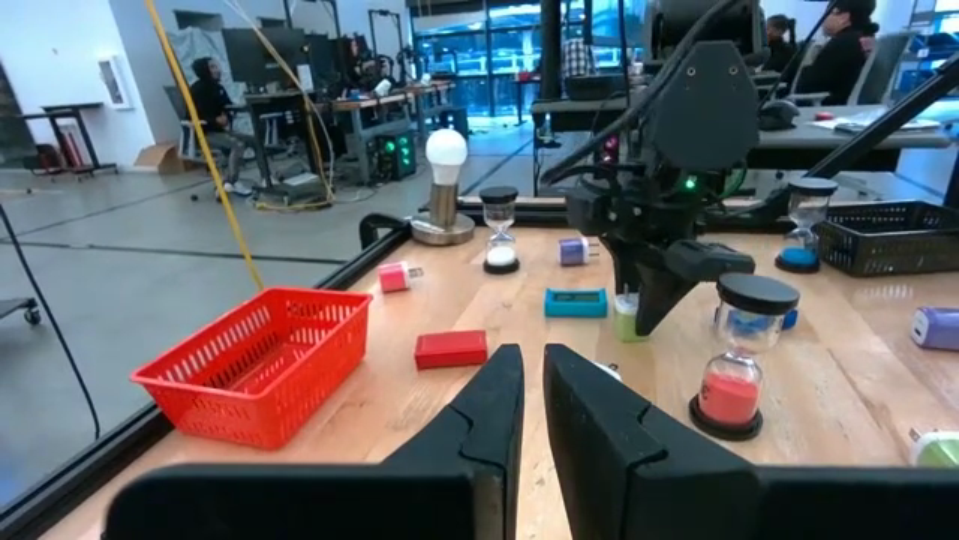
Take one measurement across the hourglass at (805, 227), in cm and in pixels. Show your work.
True span ≈ 10.1 cm
Opposite edges: (797, 271), (814, 178)
Apparent span = √((814 - 797)² + (271 - 178)²) = 95 px
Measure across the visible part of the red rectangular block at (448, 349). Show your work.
True span ≈ 6.0 cm
Opposite edges: (415, 351), (486, 347)
Apparent span = √((486 - 415)² + (351 - 347)²) = 71 px
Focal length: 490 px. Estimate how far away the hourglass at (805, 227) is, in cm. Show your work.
Depth = focal length · true span / apparent span = 490 · 10.1 / 95 = 52.1 cm
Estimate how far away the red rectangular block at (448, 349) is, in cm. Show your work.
Depth = focal length · true span / apparent span = 490 · 6.0 / 71 = 41.4 cm
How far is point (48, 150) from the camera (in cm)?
517.1
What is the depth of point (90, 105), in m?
4.981
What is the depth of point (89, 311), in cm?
238.6
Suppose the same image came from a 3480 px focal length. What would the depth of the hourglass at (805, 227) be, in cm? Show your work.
Depth = focal length · true span / apparent span = 3480 · 10.1 / 95 = 370.0 cm
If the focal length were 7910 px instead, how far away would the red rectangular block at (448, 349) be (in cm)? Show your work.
Depth = focal length · true span / apparent span = 7910 · 6.0 / 71 = 668.5 cm
